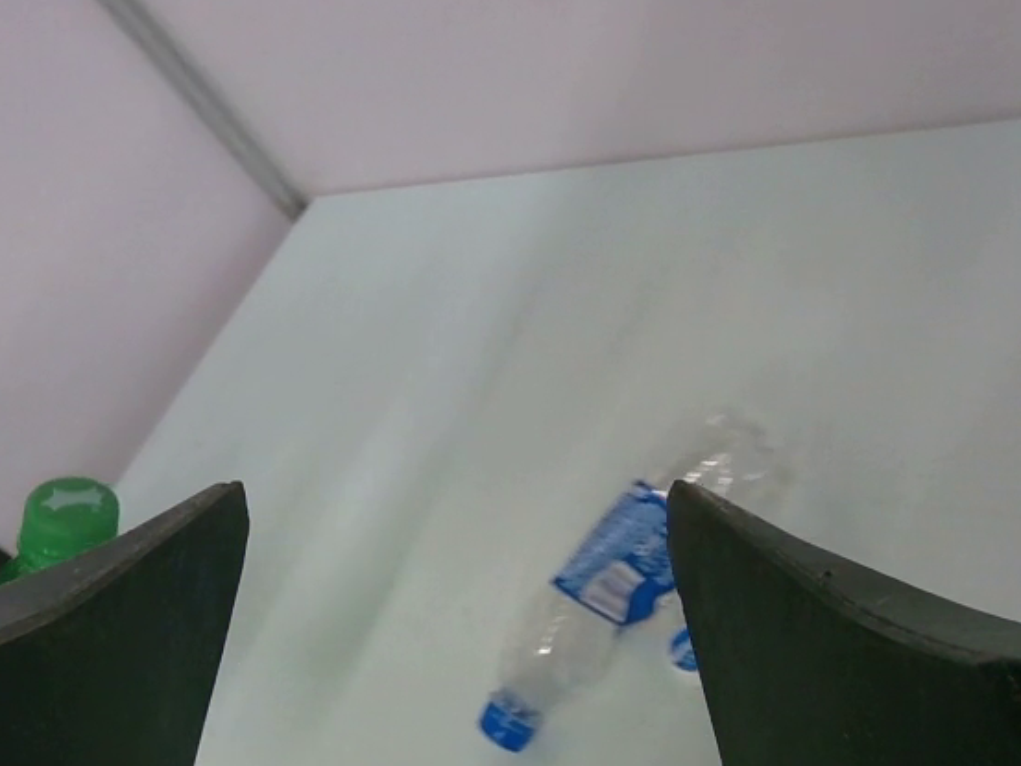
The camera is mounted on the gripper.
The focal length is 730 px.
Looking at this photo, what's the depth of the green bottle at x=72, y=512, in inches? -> It's roughly 9.7 in from the lens.
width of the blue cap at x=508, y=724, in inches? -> That'd be about 1.2 in.
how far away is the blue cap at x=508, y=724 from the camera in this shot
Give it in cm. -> 40.4 cm from the camera.
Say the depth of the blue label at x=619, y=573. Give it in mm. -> That's 396 mm.
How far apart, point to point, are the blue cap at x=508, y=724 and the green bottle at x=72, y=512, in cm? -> It comes to 26.5 cm.
